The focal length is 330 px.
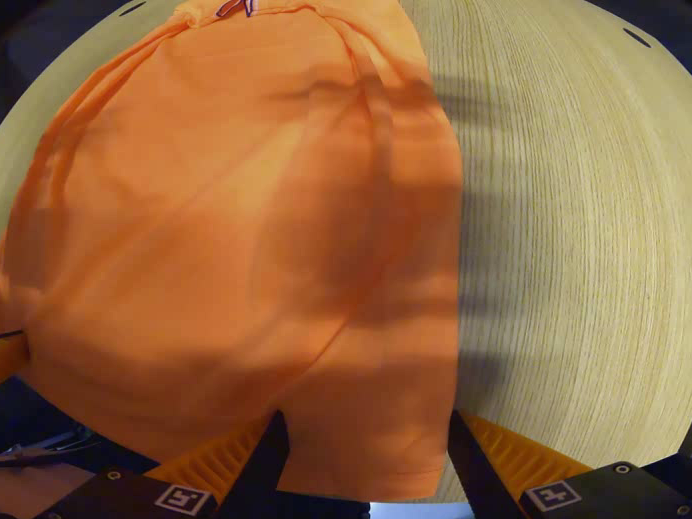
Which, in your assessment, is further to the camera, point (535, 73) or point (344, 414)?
point (535, 73)

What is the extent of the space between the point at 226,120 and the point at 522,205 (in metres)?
0.153

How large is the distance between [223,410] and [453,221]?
14.0 cm

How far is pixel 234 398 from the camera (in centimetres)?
12.5

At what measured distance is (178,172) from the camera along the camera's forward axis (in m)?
0.141

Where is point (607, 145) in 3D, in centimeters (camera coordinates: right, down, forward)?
(15.6, -8.5, 13.6)

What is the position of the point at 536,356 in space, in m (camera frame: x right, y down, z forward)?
(0.084, 0.047, 0.118)

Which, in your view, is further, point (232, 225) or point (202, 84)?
point (202, 84)

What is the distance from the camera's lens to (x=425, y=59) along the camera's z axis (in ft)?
0.486

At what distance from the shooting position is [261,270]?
0.431 ft

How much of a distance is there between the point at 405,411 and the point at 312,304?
65mm

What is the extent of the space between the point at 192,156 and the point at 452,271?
138 millimetres

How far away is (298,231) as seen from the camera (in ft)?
0.435

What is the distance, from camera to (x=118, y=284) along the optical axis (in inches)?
5.18

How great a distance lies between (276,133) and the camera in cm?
14.1

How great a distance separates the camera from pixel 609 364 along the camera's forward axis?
0.363ft

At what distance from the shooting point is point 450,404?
0.391 feet

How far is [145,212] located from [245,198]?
5.6 centimetres

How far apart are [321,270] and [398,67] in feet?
0.435

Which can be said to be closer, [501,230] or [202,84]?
[501,230]

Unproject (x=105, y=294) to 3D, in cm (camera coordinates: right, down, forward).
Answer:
(-12.3, 1.7, 13.0)
